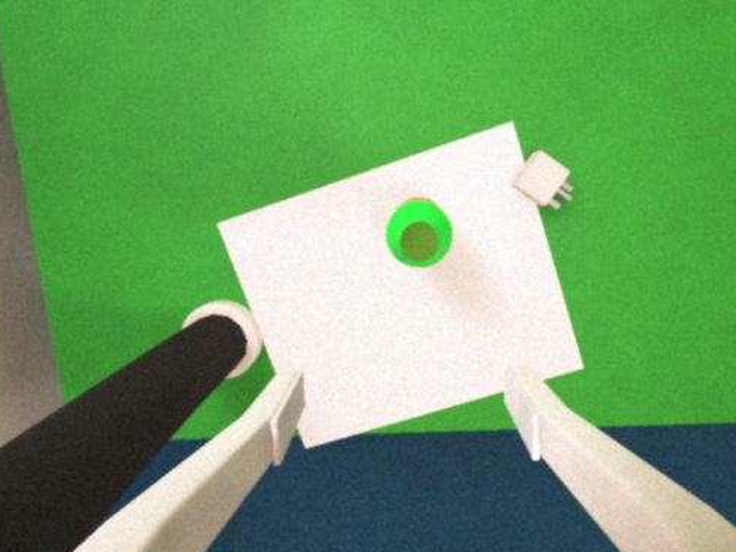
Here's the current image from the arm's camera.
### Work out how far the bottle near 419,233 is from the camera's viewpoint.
That's 35.5 centimeters.

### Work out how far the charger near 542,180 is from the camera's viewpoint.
That's 46.5 centimeters.

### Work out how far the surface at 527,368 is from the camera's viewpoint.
That's 14.5 centimeters.

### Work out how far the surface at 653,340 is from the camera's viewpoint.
That's 52.1 centimeters.

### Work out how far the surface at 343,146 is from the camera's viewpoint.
That's 51.5 centimeters.

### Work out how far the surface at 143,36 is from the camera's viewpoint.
That's 51.5 centimeters.

